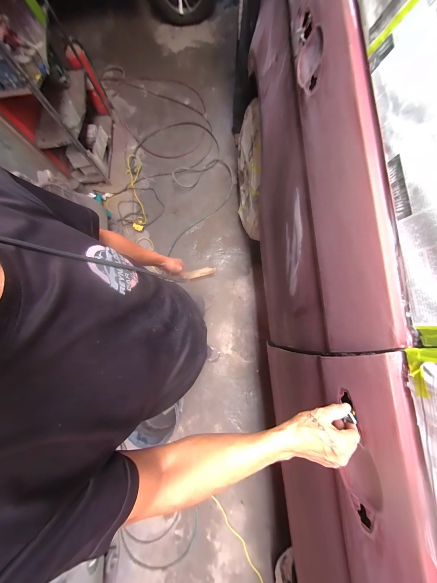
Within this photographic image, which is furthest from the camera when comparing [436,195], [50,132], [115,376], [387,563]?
[50,132]

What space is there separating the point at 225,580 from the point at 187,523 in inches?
13.45

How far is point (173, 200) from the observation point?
158.3 centimetres

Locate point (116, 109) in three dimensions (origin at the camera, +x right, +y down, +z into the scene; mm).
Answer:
(-938, -1673, 1757)

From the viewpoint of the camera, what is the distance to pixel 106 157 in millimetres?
1620

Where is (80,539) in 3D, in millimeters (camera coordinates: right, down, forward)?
(-137, 246, 190)

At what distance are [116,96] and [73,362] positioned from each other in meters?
2.51

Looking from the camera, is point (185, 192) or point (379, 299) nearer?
point (379, 299)

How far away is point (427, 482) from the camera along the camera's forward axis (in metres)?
0.30

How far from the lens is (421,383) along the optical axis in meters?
0.30

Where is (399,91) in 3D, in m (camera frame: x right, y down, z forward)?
(0.320, -0.354, 0.339)

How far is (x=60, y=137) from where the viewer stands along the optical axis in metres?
1.22

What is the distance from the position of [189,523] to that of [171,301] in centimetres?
163.6

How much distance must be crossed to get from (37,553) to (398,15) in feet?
2.80

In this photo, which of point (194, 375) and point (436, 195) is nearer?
point (436, 195)

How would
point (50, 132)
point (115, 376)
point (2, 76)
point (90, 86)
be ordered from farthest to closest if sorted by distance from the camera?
point (90, 86) → point (50, 132) → point (2, 76) → point (115, 376)

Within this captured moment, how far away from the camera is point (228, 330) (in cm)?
139.1

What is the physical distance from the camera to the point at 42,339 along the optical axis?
16.8 cm

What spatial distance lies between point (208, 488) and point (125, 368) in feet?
0.84

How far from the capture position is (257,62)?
777mm

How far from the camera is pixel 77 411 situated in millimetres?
181

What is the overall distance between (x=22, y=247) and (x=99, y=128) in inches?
74.21
